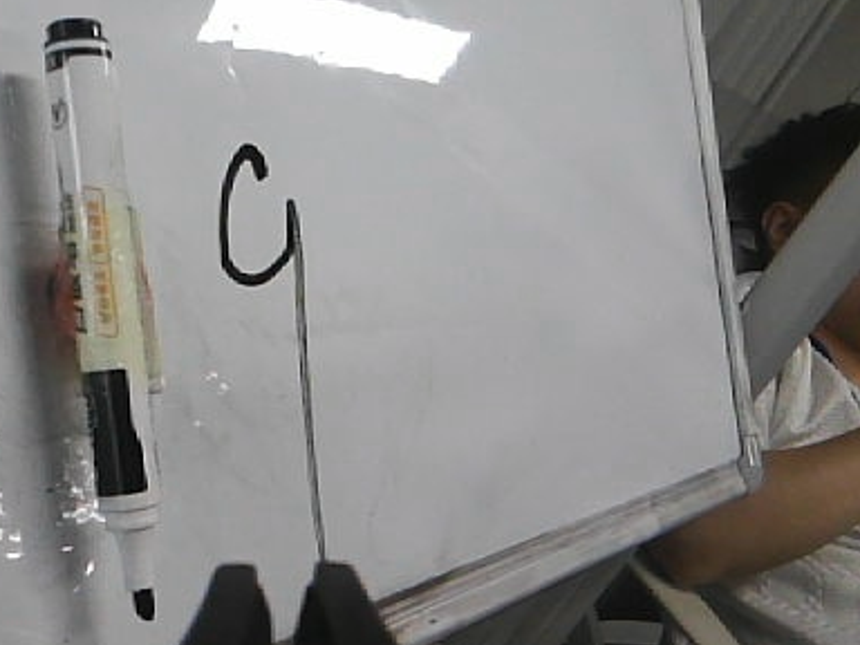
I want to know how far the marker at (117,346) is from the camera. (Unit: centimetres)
24.9
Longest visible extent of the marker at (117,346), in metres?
0.145
